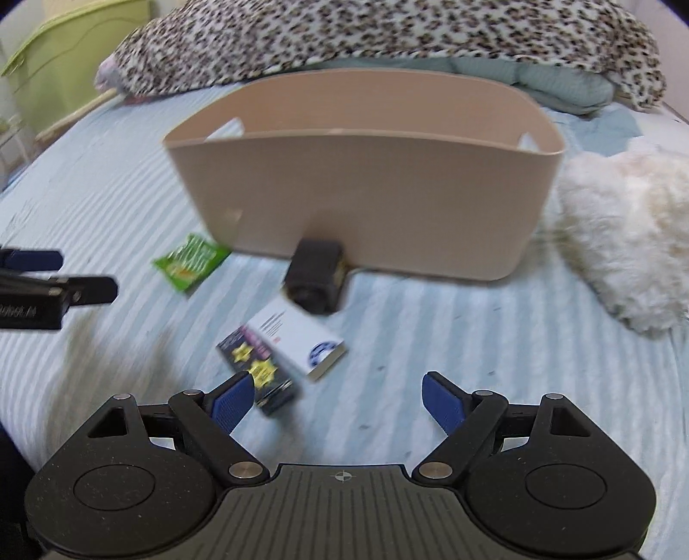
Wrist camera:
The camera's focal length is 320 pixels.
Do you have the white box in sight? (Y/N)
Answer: Y
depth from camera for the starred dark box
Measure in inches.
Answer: Maybe 7.1 inches.
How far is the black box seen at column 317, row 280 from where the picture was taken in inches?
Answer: The depth is 8.3 inches.
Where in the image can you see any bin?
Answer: column 366, row 194
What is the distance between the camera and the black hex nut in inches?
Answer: This photo doesn't show any black hex nut.
